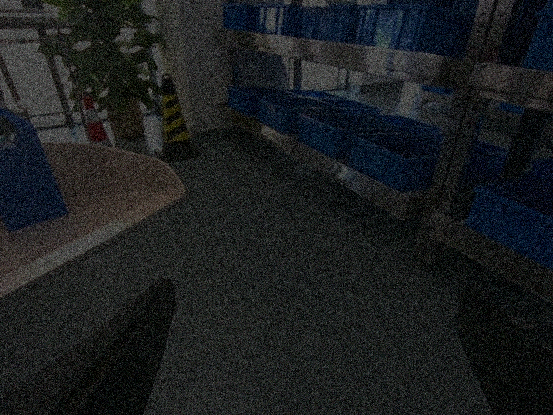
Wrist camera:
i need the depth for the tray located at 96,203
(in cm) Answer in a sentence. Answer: It's 31.1 cm away.
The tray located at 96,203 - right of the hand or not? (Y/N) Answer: N
